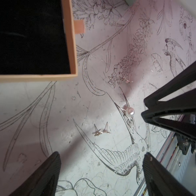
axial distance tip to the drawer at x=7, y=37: 1.7 centimetres.
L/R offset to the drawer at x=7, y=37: Left by 6.2 centimetres.
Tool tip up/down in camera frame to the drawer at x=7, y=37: Up.
